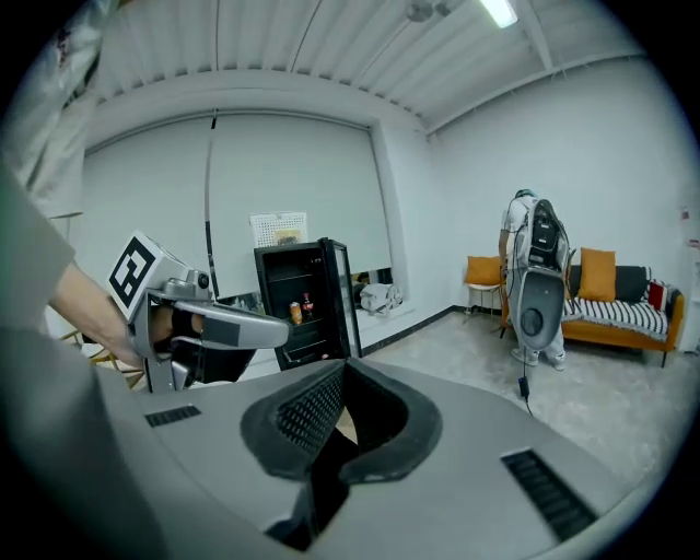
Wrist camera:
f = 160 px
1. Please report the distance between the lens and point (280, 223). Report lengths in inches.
35.9
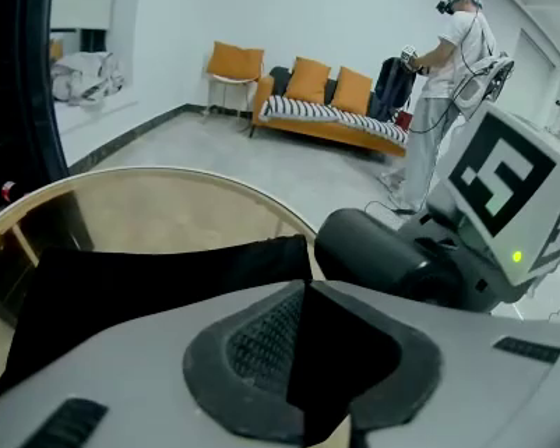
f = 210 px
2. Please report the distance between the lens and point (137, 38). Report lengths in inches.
36.5
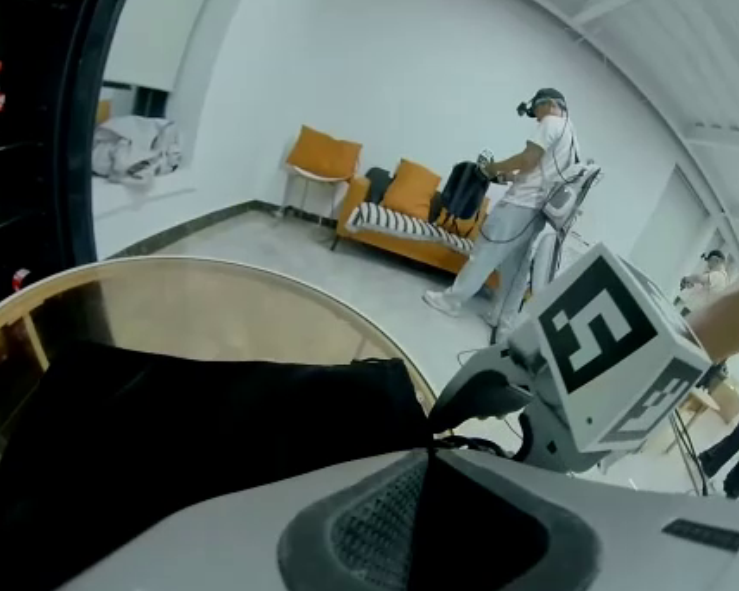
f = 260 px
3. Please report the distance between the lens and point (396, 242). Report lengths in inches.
72.3
